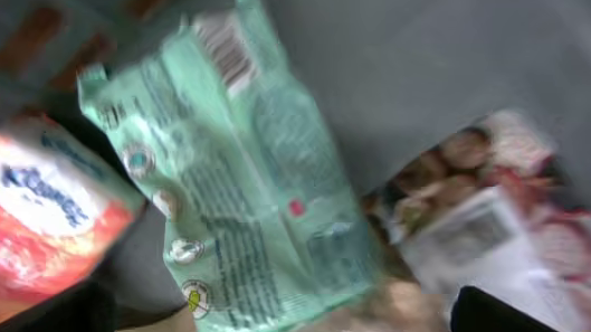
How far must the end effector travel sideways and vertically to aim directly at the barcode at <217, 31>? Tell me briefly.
The offset is 0.022 metres to the left and 0.061 metres up.
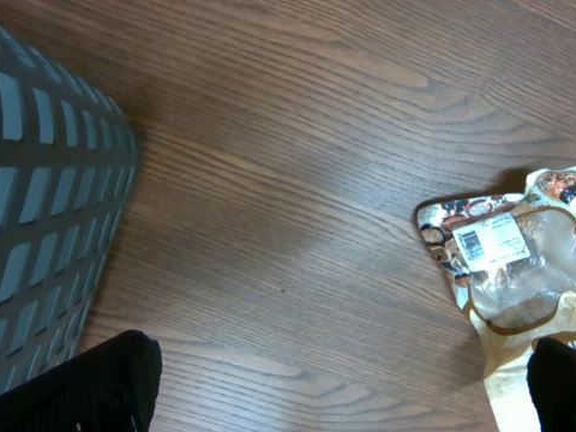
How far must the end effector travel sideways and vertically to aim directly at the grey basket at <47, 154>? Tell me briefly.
The offset is 0.124 metres to the left and 0.025 metres up.
